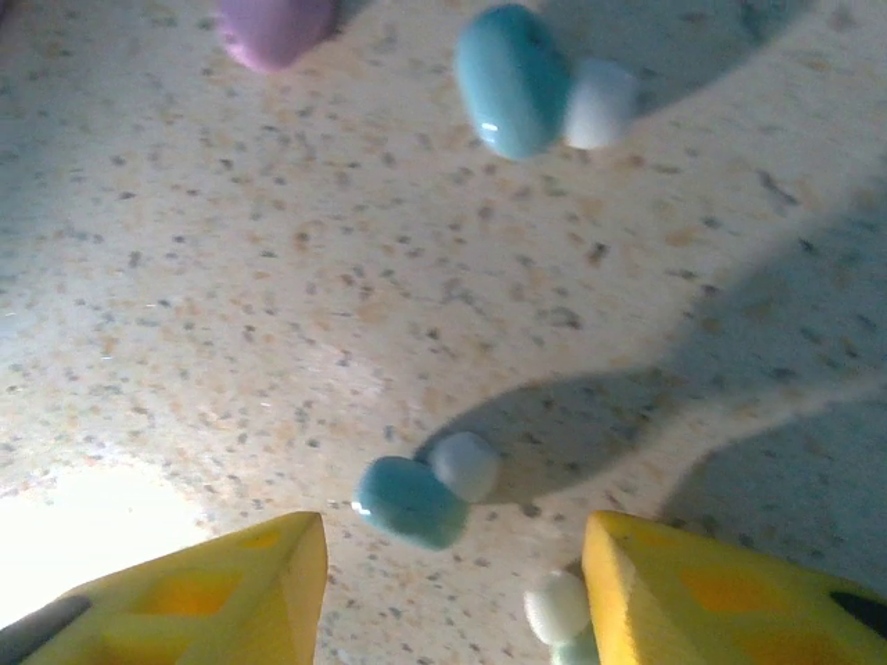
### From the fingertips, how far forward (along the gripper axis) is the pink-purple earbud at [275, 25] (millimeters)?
34

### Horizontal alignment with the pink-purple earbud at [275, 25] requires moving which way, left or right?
left

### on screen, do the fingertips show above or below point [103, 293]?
Below

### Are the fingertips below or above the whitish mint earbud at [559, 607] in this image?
Above

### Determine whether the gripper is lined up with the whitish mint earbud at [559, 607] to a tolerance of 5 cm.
Yes

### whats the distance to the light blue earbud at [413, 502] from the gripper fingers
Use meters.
0.009

